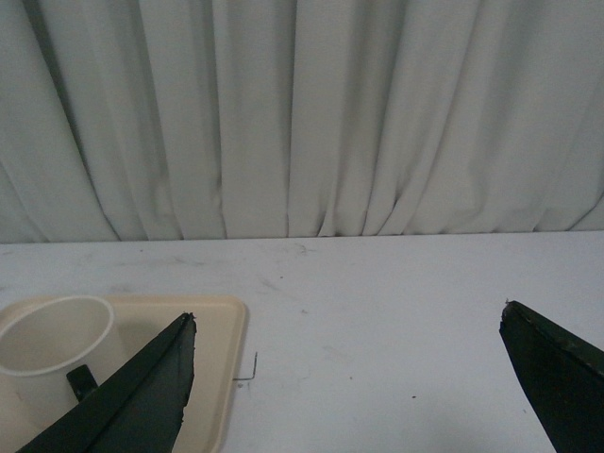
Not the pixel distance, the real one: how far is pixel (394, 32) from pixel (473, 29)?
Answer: about 9.4 cm
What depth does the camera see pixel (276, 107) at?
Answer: about 48.9 cm
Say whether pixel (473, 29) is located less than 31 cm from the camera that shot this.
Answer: no
